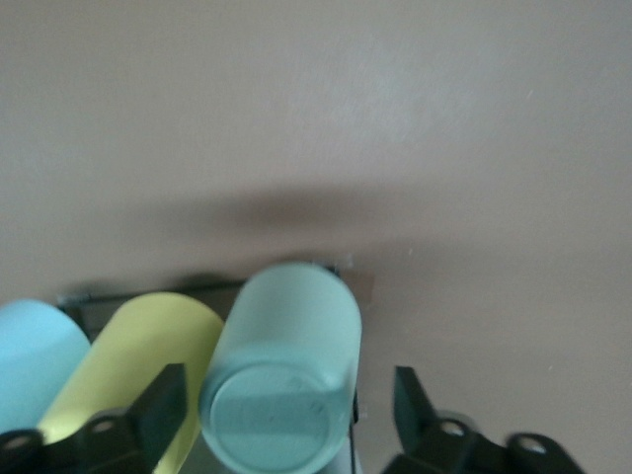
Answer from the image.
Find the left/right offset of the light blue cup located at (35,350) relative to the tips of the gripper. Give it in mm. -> I'd say 138mm left.
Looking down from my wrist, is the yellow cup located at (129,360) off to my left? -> Yes.
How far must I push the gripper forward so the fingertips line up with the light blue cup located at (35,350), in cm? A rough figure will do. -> 4cm or so.
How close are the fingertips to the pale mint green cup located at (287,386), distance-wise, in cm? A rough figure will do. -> Distance is 2cm.
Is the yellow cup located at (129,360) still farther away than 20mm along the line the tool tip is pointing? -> No.
